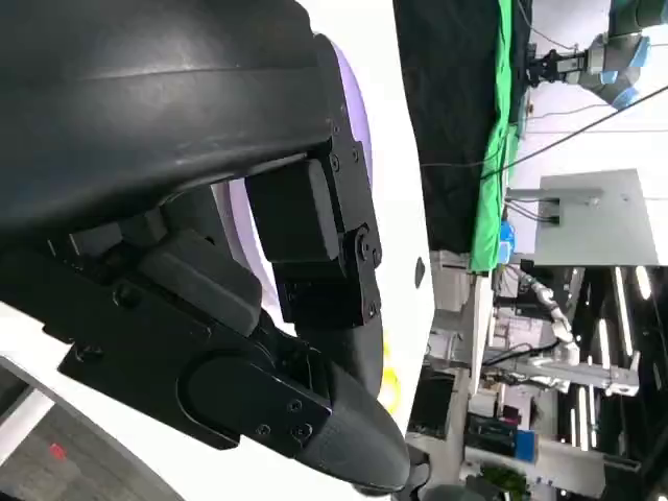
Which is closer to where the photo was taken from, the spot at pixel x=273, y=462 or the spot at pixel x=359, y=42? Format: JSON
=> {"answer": "spot at pixel x=273, y=462"}
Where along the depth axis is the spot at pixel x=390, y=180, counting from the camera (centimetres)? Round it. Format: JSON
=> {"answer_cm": 54}
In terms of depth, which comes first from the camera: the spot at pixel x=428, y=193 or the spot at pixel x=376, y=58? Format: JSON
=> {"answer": "spot at pixel x=376, y=58"}
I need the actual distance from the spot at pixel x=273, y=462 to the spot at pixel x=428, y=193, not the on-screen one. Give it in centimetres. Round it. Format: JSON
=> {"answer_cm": 80}
